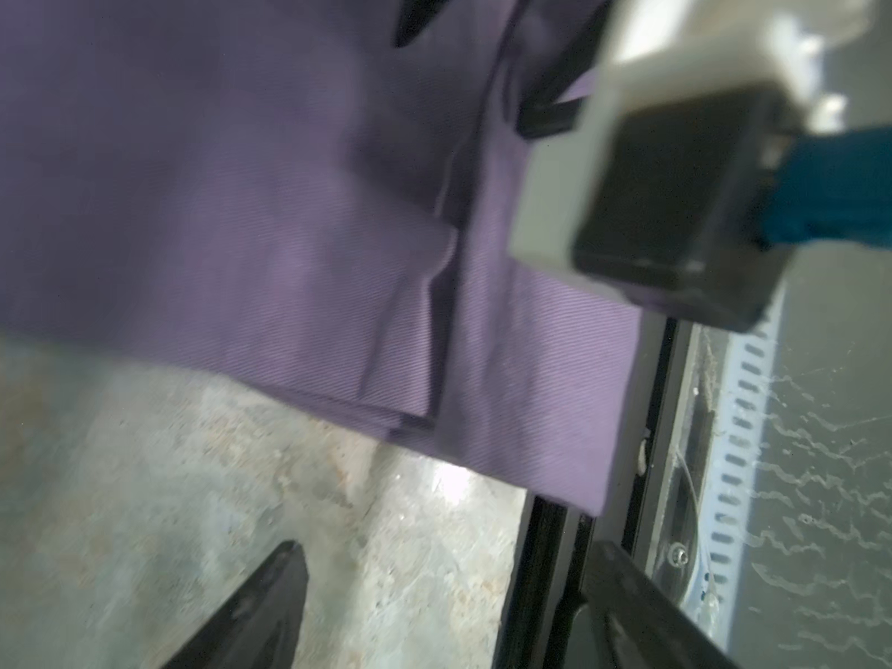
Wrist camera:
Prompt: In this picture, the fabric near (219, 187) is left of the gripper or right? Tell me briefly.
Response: With respect to the fingers, the fabric near (219, 187) is located on the left.

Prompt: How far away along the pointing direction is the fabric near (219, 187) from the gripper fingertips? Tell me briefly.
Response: Looking down the gripper's axis, the fingertips are behind the fabric near (219, 187) by 9.0 cm.

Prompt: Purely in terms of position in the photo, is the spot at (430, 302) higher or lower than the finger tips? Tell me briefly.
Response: The spot at (430, 302) is higher in the photo.

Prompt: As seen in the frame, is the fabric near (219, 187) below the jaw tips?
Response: No.

